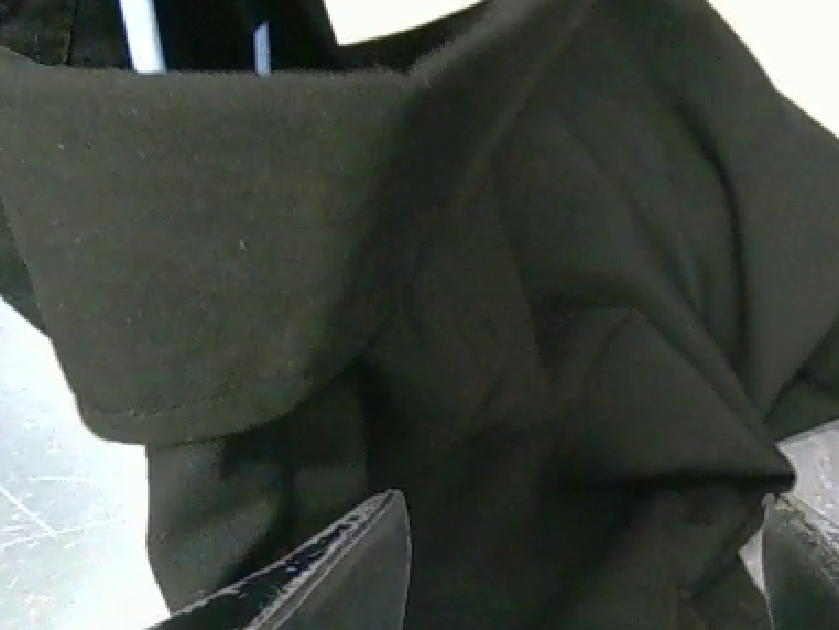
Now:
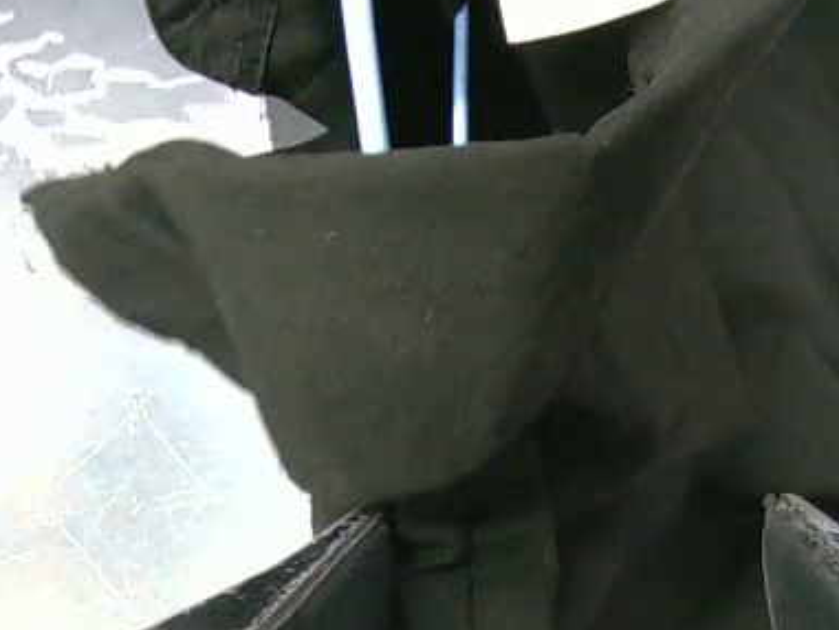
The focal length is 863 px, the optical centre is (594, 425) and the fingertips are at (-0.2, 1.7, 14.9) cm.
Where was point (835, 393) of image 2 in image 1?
[673, 368]
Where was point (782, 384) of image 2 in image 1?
[615, 361]
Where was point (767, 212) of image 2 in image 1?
[588, 197]
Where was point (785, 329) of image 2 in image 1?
[617, 308]
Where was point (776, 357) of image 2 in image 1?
[609, 336]
